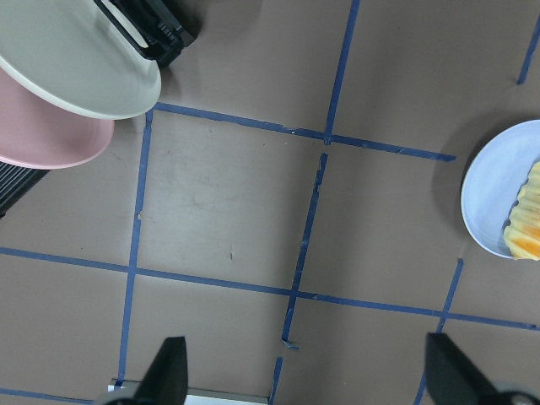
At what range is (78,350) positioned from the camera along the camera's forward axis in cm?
60.4

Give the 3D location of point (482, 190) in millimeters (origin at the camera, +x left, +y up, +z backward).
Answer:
(-302, 20, -563)

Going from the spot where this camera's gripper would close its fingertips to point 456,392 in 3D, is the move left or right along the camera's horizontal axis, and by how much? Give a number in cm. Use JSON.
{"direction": "right", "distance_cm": 4.4}

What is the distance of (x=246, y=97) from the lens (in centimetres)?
52.1

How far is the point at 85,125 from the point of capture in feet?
1.532

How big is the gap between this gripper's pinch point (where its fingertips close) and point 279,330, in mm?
472

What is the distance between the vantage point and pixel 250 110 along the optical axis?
1.723ft

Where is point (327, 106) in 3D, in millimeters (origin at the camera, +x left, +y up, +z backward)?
(-75, 132, -528)

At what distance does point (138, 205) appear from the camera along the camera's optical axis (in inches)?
21.70

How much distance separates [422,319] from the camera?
618 millimetres

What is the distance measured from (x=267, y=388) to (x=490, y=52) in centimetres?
59.6

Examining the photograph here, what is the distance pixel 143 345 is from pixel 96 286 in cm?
11.9

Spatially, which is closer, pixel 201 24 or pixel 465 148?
pixel 201 24

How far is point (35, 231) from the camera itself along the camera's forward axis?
553 mm

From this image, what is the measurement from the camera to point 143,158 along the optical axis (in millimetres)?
535

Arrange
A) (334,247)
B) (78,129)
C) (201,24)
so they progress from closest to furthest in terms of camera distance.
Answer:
1. (78,129)
2. (201,24)
3. (334,247)

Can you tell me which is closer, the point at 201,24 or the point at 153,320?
the point at 201,24

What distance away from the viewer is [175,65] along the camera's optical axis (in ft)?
1.661

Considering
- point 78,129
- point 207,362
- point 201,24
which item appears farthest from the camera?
point 207,362

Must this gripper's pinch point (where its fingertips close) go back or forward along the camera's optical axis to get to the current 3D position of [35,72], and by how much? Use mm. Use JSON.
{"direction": "forward", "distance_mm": 188}

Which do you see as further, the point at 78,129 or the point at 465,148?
the point at 465,148

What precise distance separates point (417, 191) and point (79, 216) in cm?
48.2

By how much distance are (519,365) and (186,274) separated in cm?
56.6

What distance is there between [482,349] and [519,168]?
11.80 inches

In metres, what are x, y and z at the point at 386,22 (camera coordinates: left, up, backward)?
(-0.148, 0.235, -0.504)

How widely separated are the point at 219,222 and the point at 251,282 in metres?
0.105

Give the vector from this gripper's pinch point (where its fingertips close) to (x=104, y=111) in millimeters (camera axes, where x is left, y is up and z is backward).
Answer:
(177, 148, -224)
